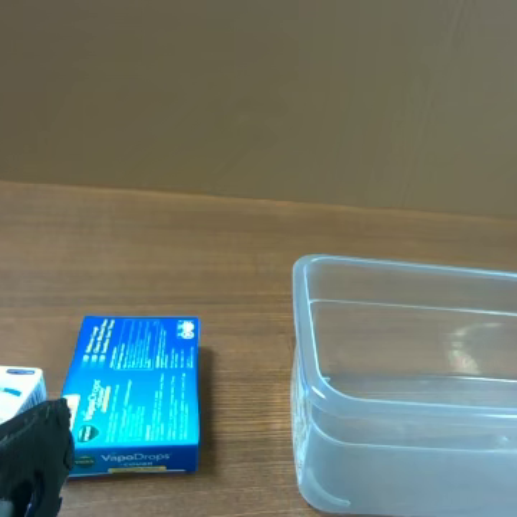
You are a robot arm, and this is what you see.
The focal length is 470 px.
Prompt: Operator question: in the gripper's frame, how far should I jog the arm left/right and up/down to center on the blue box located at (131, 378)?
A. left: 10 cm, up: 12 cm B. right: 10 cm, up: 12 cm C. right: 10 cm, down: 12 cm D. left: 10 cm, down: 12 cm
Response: D

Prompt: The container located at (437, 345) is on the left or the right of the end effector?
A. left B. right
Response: B

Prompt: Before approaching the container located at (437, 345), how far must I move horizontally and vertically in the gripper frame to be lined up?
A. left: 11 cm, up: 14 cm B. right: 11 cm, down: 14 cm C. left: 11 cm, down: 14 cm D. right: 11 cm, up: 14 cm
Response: B

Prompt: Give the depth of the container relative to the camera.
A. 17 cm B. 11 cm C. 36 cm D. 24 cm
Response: C

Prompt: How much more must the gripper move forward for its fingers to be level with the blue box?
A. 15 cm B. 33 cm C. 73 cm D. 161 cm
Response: A

